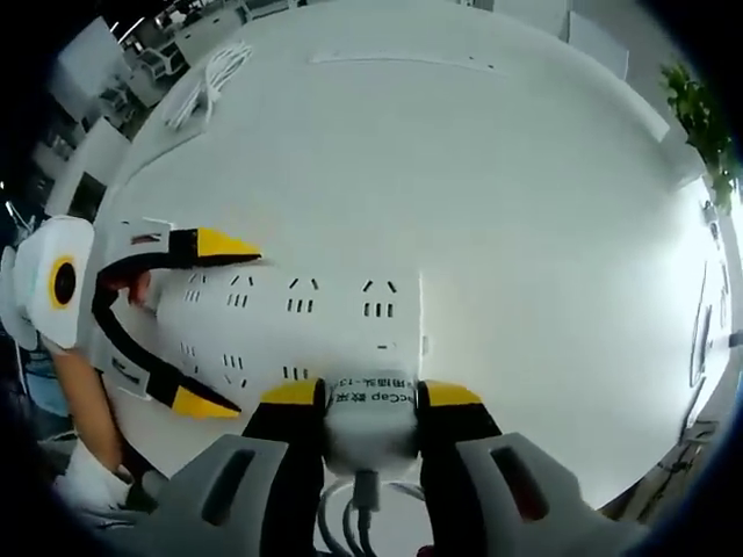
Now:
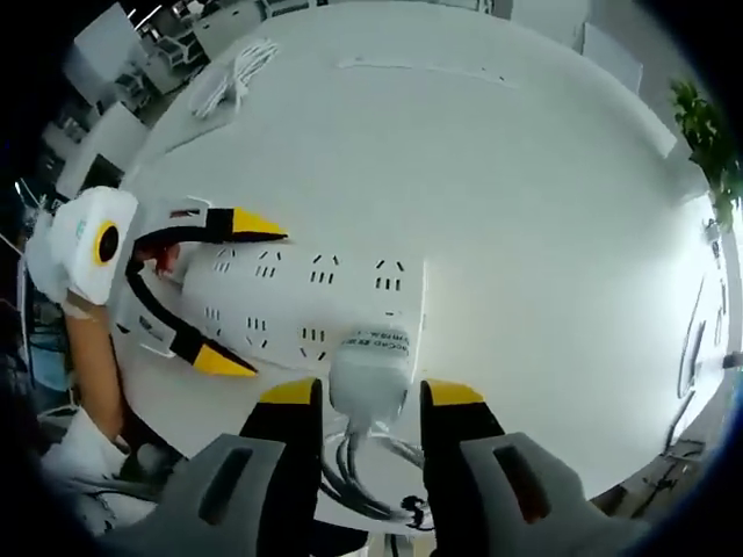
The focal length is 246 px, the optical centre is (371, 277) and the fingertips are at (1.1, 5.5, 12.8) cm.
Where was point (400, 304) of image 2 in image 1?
[394, 334]
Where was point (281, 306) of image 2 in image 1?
[257, 341]
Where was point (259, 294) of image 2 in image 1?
[233, 326]
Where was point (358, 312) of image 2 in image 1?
[344, 346]
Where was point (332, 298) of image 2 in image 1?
[313, 330]
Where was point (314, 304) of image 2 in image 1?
[293, 338]
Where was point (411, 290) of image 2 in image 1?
[406, 315]
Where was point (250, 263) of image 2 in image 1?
[221, 291]
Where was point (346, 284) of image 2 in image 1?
[329, 313]
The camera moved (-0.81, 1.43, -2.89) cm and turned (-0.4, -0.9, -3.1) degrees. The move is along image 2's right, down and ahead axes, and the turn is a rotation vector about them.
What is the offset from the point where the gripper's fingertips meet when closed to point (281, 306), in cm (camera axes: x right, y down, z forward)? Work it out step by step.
In image 1: (257, 341)
Lens distortion: too large to triangulate
Estimated depth ≈ 16.3 cm
Right of the camera ≈ -6.3 cm
Down from the camera ≈ 2.1 cm
From the fingertips = (right, down, depth) − fingertips = (-6.3, 2.1, 16.3) − (1.1, 5.5, 12.8) = (-7.4, -3.4, 3.5) cm
Between the fingers? no
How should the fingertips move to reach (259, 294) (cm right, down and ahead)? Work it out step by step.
In image 1: (233, 326)
Lens distortion: too large to triangulate
Estimated depth ≈ 16.6 cm
Right of the camera ≈ -8.2 cm
Down from the camera ≈ 1.2 cm
From the fingertips = (right, down, depth) − fingertips = (-8.2, 1.2, 16.6) − (1.1, 5.5, 12.8) = (-9.3, -4.3, 3.8) cm
Between the fingers? no
